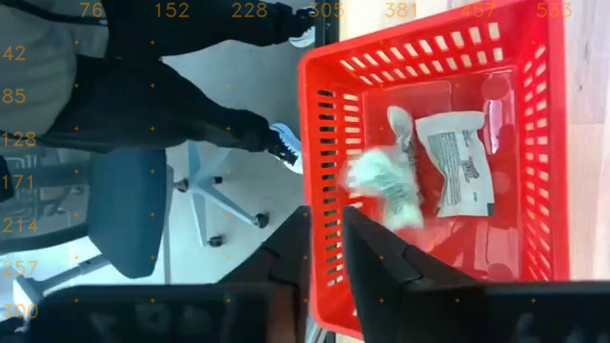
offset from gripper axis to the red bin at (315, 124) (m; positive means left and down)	[0.004, -0.018]
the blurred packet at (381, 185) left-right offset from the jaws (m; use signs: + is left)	-0.038
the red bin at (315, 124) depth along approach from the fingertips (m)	0.076
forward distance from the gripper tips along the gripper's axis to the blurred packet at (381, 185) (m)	0.079
